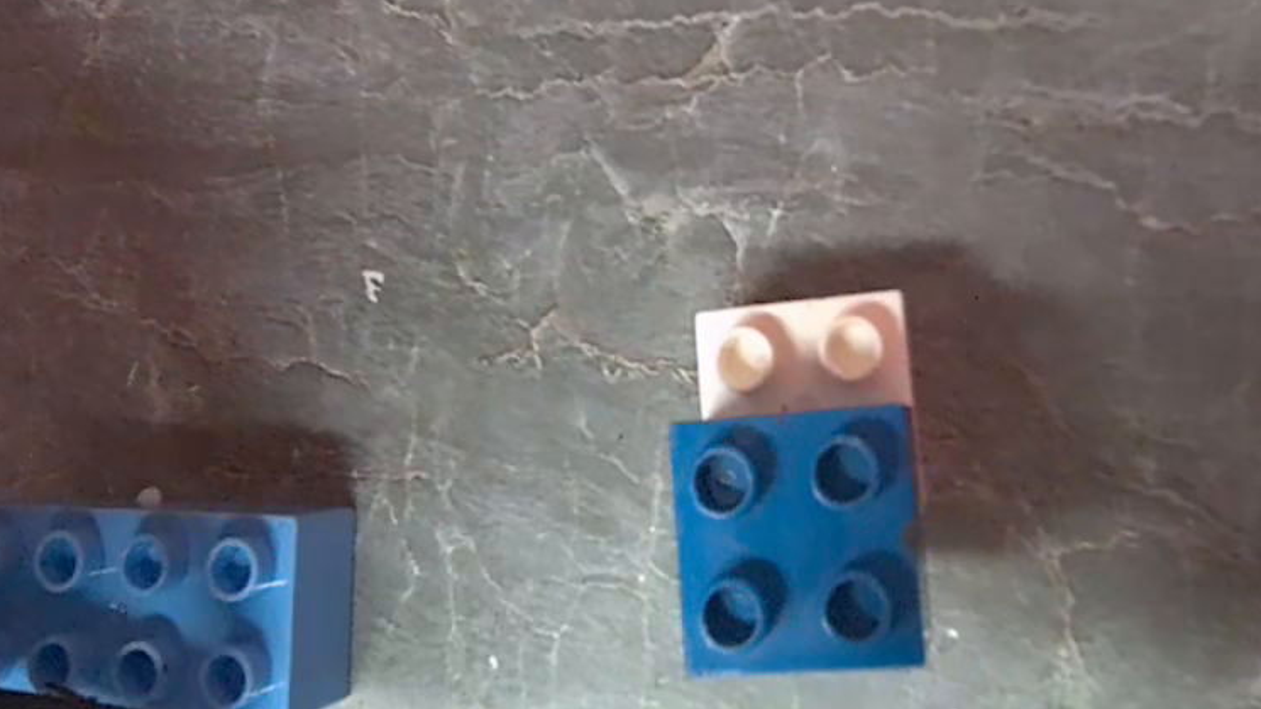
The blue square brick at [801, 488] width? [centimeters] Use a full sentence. Side to side, the width of the blue square brick at [801, 488] is about 3.2 centimetres.
